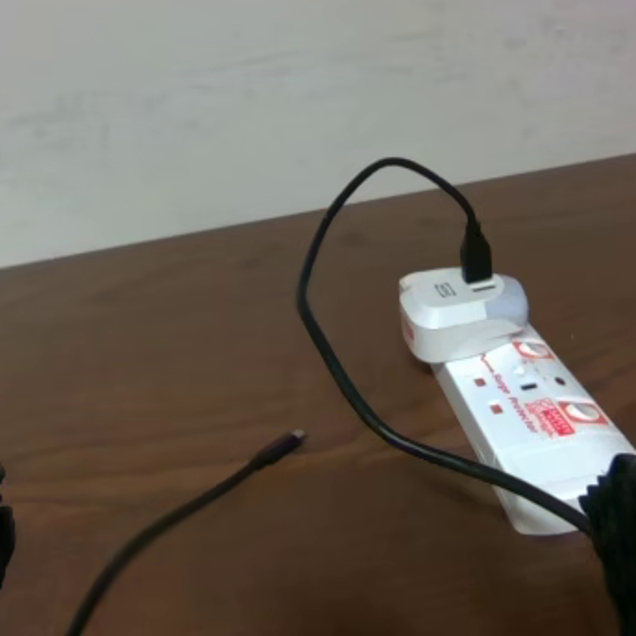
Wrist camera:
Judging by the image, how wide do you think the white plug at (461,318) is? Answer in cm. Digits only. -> 6.9
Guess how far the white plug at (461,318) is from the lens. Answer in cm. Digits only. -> 33.0
